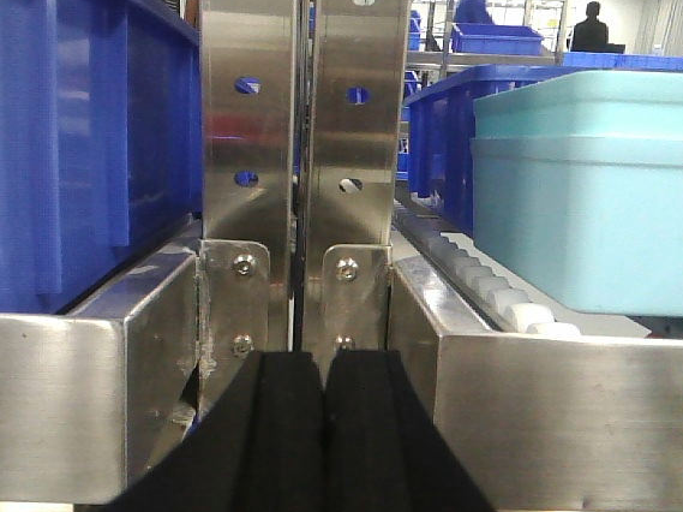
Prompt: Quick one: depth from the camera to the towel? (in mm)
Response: no towel in view

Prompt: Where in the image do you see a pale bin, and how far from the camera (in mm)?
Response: column 597, row 192, 320 millimetres

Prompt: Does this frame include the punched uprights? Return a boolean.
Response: true

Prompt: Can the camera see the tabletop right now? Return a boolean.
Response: false

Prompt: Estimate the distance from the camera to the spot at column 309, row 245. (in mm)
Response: around 330 millimetres

